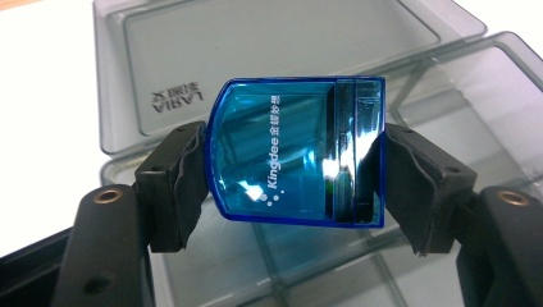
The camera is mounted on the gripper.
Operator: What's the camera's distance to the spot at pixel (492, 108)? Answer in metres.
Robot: Maybe 0.164 m.
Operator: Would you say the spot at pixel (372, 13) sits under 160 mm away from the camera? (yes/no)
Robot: No
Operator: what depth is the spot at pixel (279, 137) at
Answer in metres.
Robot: The camera is 0.095 m from the spot at pixel (279, 137).
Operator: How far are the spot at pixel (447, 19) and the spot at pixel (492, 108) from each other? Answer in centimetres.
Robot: Straight line: 7.3 cm.
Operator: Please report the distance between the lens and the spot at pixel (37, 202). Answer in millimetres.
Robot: 142 mm or so.
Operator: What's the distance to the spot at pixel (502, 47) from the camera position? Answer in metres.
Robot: Roughly 0.183 m.
